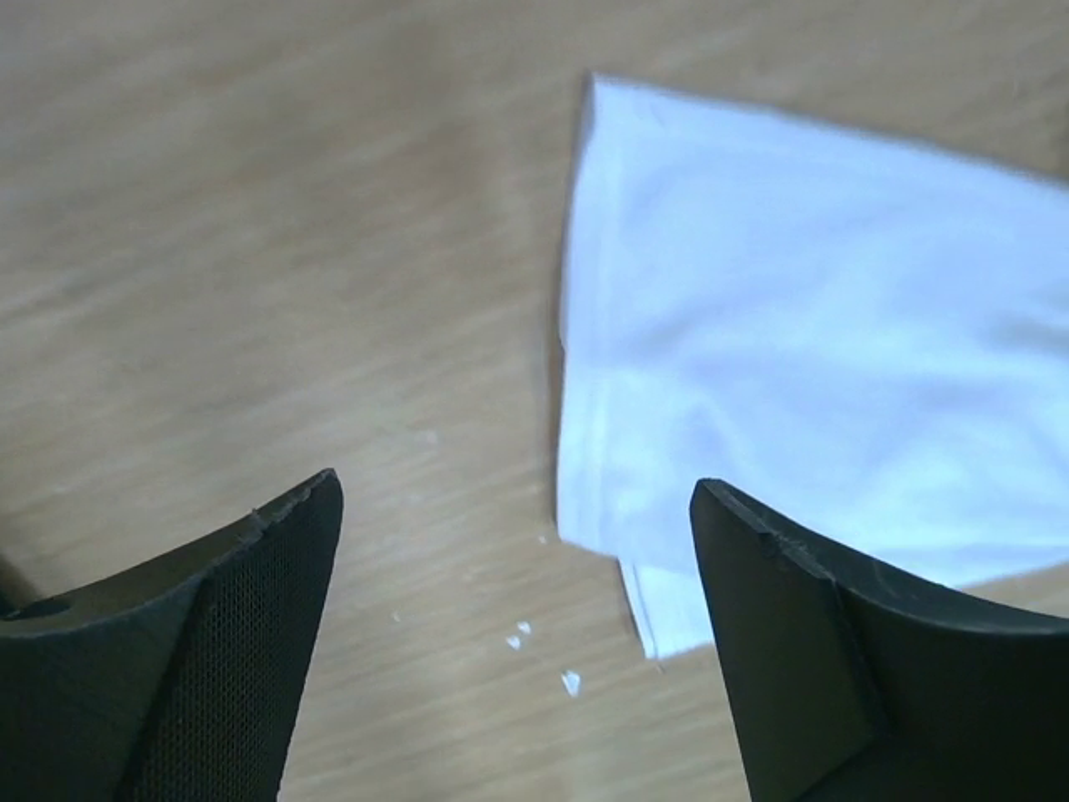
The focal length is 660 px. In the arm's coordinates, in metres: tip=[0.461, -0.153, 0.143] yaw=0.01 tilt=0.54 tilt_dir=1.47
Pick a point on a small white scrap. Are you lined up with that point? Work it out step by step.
Small white scrap: at (570, 677)
Going straight down, the gripper lands at: (503, 344)
Offset right in the image ~ 0.032 m
Offset up in the image ~ -0.179 m
Image right, in the arm's axes = (cos(yaw), sin(yaw)) = (cos(0.01), sin(0.01)) = (1.000, 0.010)
Image up, in the arm's axes = (-sin(yaw), cos(yaw)) = (-0.010, 1.000)
Move = offset right * image right + offset up * image up = 0.032 * (1.000, 0.010) + (-0.179) * (-0.010, 1.000) = (0.034, -0.179) m
Target = tip + move = (0.461, -0.153) + (0.034, -0.179) = (0.495, -0.332) m
Distance to move = sqrt(0.034**2 + (-0.179)**2) = 0.182 m
Lined up (within 0.02 m)? 0.182 >= 0.02, so no
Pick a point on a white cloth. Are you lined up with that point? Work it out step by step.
White cloth: at (814, 316)
Going straight down, the gripper lands at: (503, 344)
Offset right in the image ~ 0.130 m
Offset up in the image ~ 0.011 m
Image right, in the arm's axes = (cos(yaw), sin(yaw)) = (cos(0.01), sin(0.01)) = (1.000, 0.010)
Image up, in the arm's axes = (-sin(yaw), cos(yaw)) = (-0.010, 1.000)
Move = offset right * image right + offset up * image up = 0.130 * (1.000, 0.010) + 0.011 * (-0.010, 1.000) = (0.130, 0.012) m
Target = tip + move = (0.461, -0.153) + (0.130, 0.012) = (0.591, -0.141) m
Distance to move = sqrt(0.130**2 + 0.012**2) = 0.131 m
Lined up (within 0.02 m)? 0.131 >= 0.02, so no
